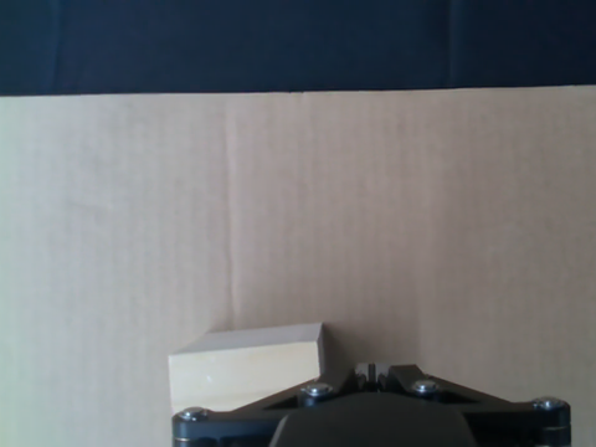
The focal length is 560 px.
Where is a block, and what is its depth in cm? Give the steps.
Pixel: (239, 365)
Opposite edges: (170, 376), (323, 362)
Size in pixels = sqrt((323 - 170)^2 + (376 - 362)^2) = 154 px
Actual size: about 6.1 cm
Depth = focal length * actual size / size in pixels = 560 * 6.1 / 154 = 22.2 cm
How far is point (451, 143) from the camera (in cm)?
30.3
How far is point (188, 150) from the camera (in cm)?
29.3
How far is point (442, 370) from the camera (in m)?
0.29
